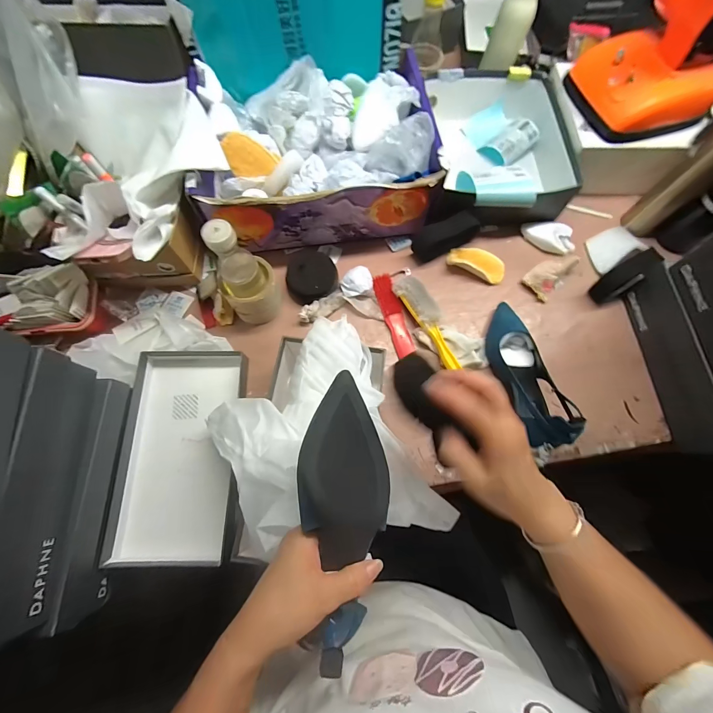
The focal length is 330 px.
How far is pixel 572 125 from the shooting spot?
593mm

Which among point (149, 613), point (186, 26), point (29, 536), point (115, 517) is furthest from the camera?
point (149, 613)

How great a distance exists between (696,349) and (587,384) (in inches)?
5.68

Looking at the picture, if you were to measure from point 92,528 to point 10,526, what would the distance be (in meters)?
0.103

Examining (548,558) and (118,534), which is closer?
(548,558)

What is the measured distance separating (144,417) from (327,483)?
400 millimetres

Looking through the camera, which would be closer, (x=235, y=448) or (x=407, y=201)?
(x=235, y=448)

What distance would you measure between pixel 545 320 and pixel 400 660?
1.815ft

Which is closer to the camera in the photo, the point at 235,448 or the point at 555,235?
the point at 235,448

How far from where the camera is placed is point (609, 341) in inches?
22.75

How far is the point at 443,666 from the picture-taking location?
0.852 feet

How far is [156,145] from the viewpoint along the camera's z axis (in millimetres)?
530

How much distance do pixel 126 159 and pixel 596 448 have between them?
0.947 meters

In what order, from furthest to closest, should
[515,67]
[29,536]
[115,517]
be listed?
[515,67] → [115,517] → [29,536]

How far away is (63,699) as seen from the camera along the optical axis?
3.105 feet

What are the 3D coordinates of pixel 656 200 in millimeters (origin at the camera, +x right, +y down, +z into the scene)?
(540, -280, 591)

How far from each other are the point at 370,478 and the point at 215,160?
525 mm

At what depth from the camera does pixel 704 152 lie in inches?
19.88

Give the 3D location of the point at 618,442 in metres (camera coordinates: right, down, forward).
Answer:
(0.420, 0.138, 0.527)

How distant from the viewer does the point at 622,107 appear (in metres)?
0.546

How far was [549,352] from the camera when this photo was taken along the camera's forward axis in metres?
0.589

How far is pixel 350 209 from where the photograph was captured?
21.52 inches

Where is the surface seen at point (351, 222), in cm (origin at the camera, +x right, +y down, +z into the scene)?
(-0.8, -23.7, 57.8)
